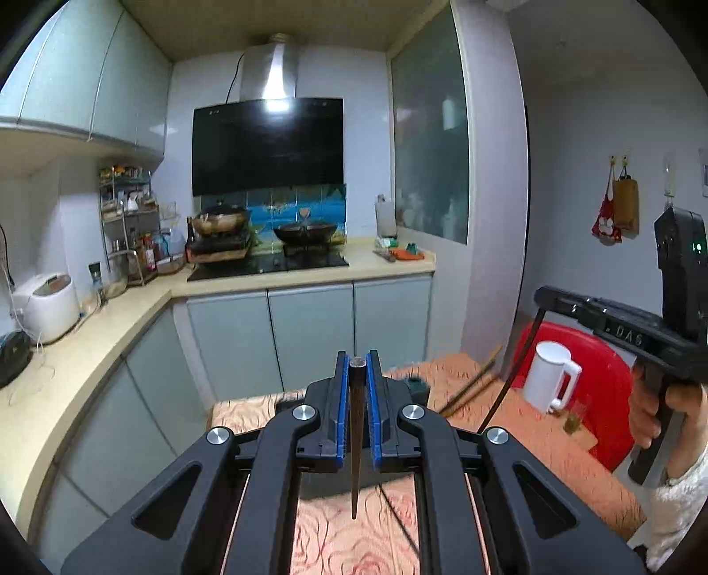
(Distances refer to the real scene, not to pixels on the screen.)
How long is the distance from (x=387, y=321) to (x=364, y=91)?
4.577 ft

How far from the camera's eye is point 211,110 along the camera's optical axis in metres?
1.09

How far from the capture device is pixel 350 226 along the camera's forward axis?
1.65 metres

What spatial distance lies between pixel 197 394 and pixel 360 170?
1547mm

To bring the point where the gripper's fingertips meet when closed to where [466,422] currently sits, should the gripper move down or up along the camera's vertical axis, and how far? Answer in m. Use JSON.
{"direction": "down", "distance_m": 0.223}

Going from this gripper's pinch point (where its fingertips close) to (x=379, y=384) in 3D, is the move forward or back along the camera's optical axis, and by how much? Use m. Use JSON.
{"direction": "back", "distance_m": 0.034}

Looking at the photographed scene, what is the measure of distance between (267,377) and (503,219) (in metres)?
1.25

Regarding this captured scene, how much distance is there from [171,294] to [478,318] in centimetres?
129.2

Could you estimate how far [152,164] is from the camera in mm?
1138

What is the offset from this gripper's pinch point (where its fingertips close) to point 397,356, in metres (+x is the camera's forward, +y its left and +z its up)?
(1.225, -0.223, -0.286)

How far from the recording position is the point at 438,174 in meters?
1.10

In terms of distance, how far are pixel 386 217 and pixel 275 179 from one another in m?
0.68

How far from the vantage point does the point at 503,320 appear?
1.10 m

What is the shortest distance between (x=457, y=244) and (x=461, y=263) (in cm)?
8.0

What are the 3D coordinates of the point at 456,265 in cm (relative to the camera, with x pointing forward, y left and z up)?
(106.0, -42.2, 11.6)

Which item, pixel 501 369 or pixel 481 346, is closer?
pixel 481 346

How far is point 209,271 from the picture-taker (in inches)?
45.58

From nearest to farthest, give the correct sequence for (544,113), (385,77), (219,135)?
(219,135)
(385,77)
(544,113)

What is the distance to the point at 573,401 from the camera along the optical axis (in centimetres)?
67.1

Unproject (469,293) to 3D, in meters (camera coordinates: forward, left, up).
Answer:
(0.999, -0.452, -0.002)

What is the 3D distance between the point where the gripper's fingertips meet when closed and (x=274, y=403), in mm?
490

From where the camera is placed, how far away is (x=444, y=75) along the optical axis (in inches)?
33.33

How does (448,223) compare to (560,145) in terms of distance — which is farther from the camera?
(560,145)

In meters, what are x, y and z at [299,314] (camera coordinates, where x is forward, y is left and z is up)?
(1.148, 0.231, -0.091)

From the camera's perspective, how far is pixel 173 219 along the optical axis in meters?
1.32

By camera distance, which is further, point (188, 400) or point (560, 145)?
point (560, 145)

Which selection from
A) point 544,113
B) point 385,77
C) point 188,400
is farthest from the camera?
point 544,113
